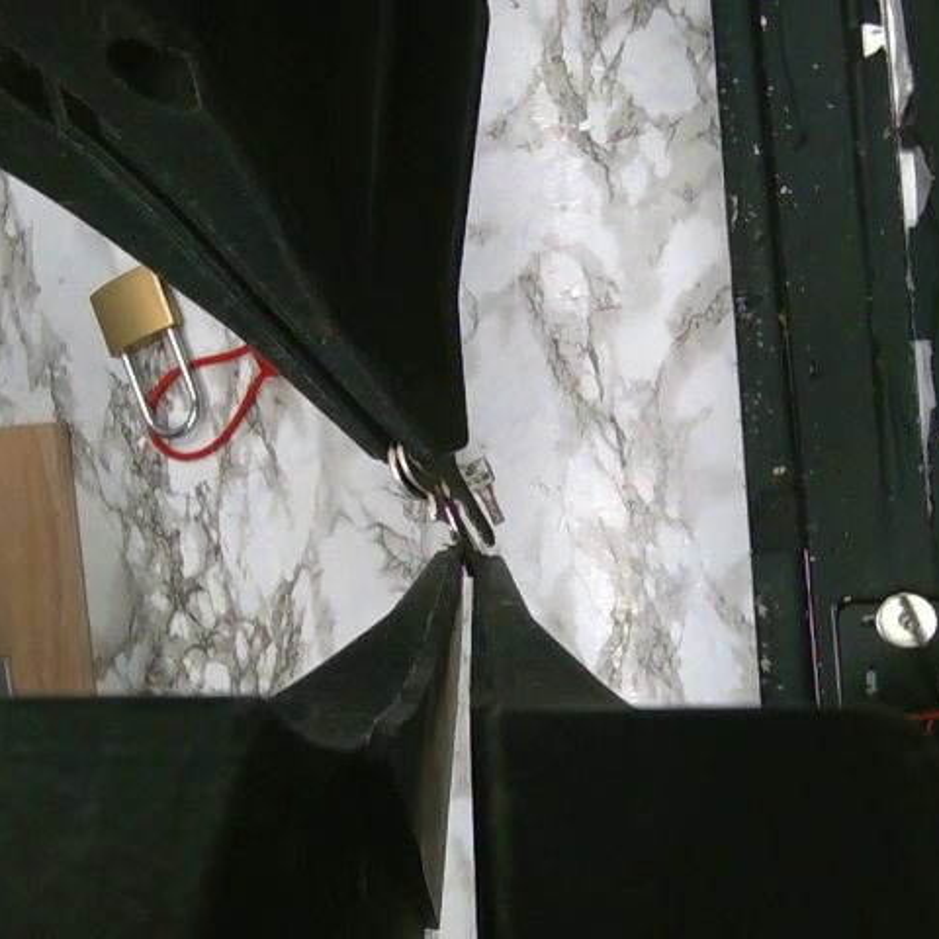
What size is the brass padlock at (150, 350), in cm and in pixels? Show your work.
Physical span ≈ 11.0 cm
Edge pixels: (121, 275), (182, 432)
Span in the image = √((182 − 121)² + (432 − 275)²) = 168 px
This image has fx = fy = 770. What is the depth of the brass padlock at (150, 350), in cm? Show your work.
Depth = focal length × physical span ÷ span in the image = 770 × 11.0 ÷ 168 = 50.4 cm
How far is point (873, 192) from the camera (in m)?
0.394
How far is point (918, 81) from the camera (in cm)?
38.3
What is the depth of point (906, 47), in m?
0.383
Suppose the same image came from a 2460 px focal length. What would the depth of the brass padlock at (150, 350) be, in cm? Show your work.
Depth = focal length × physical span ÷ span in the image = 2460 × 11.0 ÷ 168 = 161.1 cm
